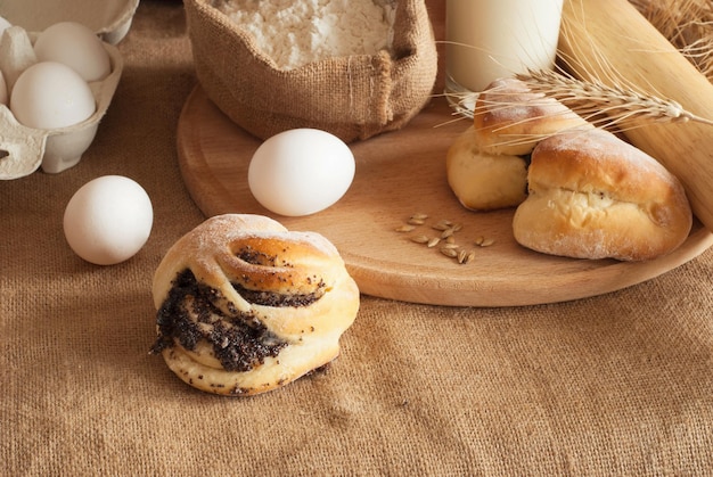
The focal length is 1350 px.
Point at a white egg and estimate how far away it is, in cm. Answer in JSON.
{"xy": [301, 172], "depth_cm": 71.1}
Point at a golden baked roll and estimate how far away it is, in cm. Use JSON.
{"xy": [251, 305], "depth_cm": 63.8}
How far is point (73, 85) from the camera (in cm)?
77.0
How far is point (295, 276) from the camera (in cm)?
64.1
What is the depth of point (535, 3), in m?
0.80
